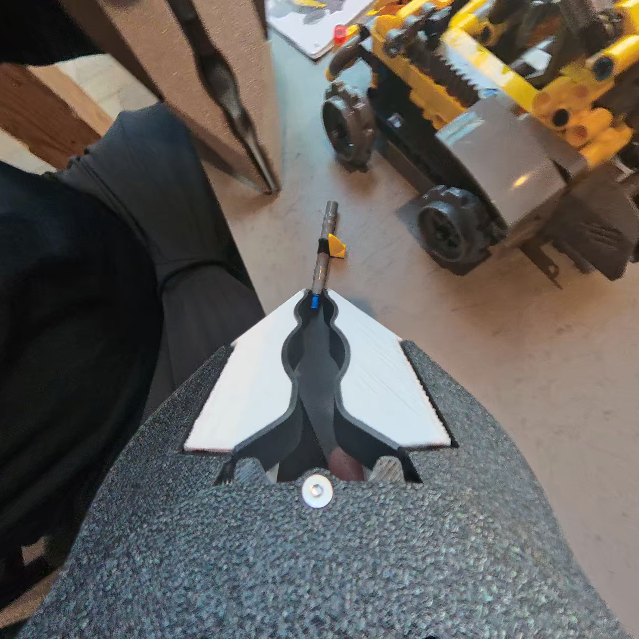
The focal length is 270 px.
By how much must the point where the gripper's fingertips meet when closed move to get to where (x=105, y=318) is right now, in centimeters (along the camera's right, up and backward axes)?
(-17.8, -1.3, -7.1)

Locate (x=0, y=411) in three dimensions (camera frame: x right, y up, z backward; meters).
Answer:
(-0.200, -0.058, -0.168)

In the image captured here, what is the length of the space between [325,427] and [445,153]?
150mm

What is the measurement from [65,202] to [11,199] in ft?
0.16

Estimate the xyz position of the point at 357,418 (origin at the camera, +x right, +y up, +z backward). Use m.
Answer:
(0.010, -0.026, -0.070)

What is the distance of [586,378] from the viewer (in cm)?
12.7

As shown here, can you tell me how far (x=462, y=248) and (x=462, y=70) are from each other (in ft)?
0.22

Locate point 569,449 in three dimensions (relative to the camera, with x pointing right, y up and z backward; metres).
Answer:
(0.115, -0.060, -0.123)

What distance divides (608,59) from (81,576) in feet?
0.54

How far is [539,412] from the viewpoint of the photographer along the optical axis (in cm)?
12.8

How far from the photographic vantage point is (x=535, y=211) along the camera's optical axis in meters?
0.09

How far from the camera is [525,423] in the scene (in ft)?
0.42

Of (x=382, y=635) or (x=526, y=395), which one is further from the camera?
(x=526, y=395)

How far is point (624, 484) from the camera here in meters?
0.12

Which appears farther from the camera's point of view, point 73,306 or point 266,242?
point 73,306

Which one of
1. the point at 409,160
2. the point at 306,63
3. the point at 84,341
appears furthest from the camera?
the point at 84,341

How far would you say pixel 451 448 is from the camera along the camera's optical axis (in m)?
0.06

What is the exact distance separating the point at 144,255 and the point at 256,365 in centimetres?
28.1

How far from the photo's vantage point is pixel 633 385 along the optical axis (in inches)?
4.88

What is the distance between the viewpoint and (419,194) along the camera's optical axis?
156 millimetres

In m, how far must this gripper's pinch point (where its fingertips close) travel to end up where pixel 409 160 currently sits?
0.10

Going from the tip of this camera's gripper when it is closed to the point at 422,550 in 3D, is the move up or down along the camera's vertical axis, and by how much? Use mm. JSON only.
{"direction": "down", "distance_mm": 52}

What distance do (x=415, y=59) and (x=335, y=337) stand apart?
0.12 metres

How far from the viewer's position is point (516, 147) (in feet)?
0.30

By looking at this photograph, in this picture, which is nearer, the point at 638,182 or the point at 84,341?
the point at 638,182

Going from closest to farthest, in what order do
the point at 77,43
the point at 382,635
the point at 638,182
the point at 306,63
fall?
the point at 382,635 → the point at 638,182 → the point at 306,63 → the point at 77,43

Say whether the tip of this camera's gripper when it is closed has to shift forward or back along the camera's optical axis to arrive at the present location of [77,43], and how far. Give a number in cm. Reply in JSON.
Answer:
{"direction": "forward", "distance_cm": 8.6}
